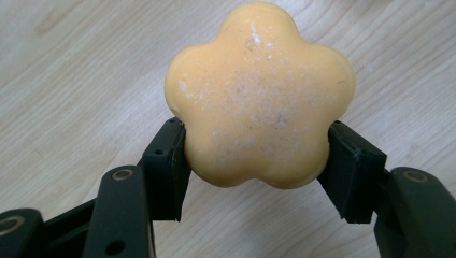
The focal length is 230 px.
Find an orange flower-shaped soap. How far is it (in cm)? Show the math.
Location: (260, 85)
Endpoints: (185, 49), (326, 159)
Size in the image = sqrt((326 - 185)**2 + (159 - 49)**2) = 179 px
Physical size ~ 6.3 cm
Distance from the camera = focal length * physical size / size in the image = 230 * 6.3 / 179 = 8.1 cm
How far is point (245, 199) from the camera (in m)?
0.151
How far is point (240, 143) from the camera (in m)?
0.077
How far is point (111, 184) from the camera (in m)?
0.065
